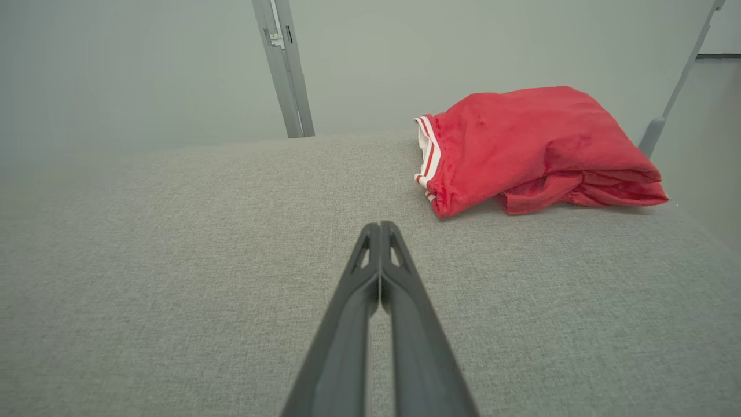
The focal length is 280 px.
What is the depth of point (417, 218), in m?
0.26
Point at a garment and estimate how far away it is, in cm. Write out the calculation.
Location: (532, 147)
Endpoints: (423, 158), (632, 144)
Size in pixels = sqrt((632 - 423)**2 + (158 - 144)**2) = 209 px
Real size ~ 18.5 cm
Distance = focal length * real size / size in pixels = 280 * 18.5 / 209 = 24.8 cm
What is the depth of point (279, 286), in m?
0.21
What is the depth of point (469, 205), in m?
0.25
